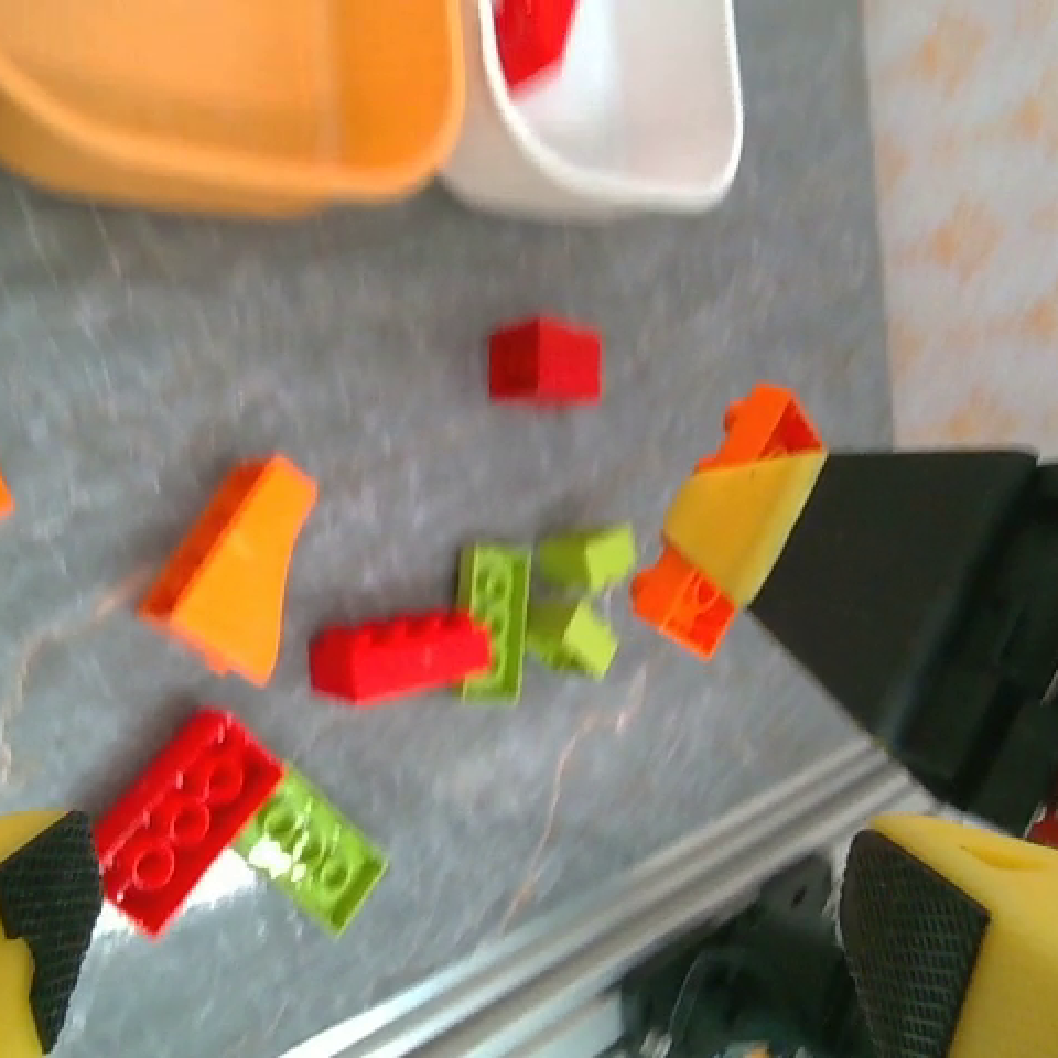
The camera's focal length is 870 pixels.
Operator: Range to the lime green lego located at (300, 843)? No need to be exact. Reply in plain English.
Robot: I'd estimate 12 in.
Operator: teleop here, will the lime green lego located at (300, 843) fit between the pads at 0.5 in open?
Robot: No.
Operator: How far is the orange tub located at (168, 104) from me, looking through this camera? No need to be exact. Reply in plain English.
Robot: Roughly 11 in from the viewpoint.
